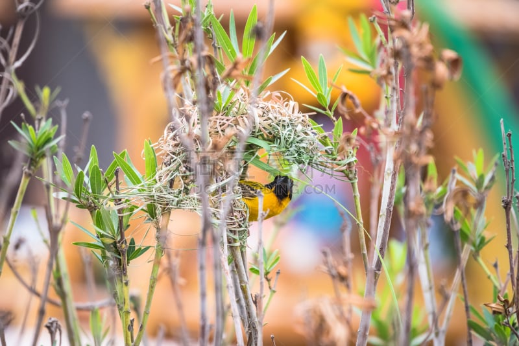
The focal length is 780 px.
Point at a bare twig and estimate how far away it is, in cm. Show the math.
Location: (507, 208)
Edge pixels: (502, 119), (516, 306)
Span in pixels = √((516 − 502)² + (306 − 119)²) = 188 px
Physical span ≈ 20.7 cm
Distance = focal length × physical span ÷ span in pixels = 780 × 20.7 ÷ 188 = 85.9 cm
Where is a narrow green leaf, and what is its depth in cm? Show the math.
Location: (250, 34)
Edge pixels: (246, 57), (254, 4)
Span in pixels = √((254 − 246)² + (57 − 4)²) = 54 px
Physical span ≈ 6.5 cm
Distance = focal length × physical span ÷ span in pixels = 780 × 6.5 ÷ 54 = 93.9 cm
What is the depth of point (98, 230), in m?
0.84
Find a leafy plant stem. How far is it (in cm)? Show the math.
Location: (359, 222)
Edge pixels: (355, 169), (367, 274)
Span in pixels = √((367 − 355)² + (274 − 169)²) = 106 px
Physical span ≈ 12.0 cm
Distance = focal length × physical span ÷ span in pixels = 780 × 12.0 ÷ 106 = 88.3 cm
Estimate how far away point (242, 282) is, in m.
0.87
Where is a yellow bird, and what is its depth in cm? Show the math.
Location: (270, 196)
Edge pixels: (243, 201), (291, 190)
Span in pixels = √((291 − 243)² + (201 − 190)²) = 49 px
Physical span ≈ 7.2 cm
Distance = focal length × physical span ÷ span in pixels = 780 × 7.2 ÷ 49 = 114.6 cm
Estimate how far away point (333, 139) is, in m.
0.97
